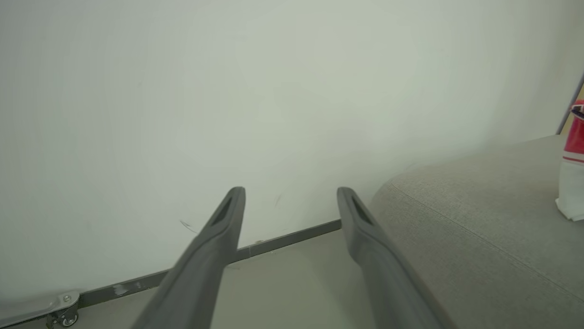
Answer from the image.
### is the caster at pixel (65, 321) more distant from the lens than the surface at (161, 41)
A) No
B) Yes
B

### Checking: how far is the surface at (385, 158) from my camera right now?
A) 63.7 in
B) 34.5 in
B

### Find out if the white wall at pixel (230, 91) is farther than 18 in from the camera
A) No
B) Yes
B

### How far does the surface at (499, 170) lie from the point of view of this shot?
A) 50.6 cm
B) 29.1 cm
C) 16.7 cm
A

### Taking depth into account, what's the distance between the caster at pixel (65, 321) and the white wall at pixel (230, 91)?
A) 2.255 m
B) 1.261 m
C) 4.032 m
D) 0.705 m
D

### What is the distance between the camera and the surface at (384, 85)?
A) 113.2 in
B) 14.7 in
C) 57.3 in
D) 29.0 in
D

